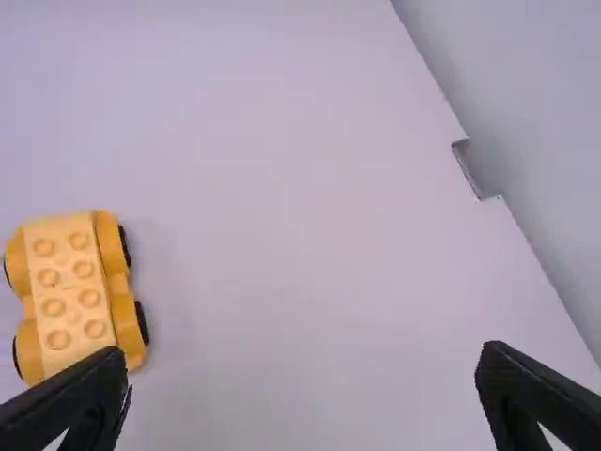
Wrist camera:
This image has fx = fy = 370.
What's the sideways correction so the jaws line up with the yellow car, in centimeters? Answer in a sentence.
My estimate is 12.4 cm to the left.
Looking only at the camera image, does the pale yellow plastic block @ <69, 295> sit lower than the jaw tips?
No.
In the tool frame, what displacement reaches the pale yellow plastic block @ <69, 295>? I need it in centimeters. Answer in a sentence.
The hand-frame displacement from the fingertips to the pale yellow plastic block @ <69, 295> is 12.0 cm to the left, 4.0 cm down and 8.3 cm forward.
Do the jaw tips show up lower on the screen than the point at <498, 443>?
No.
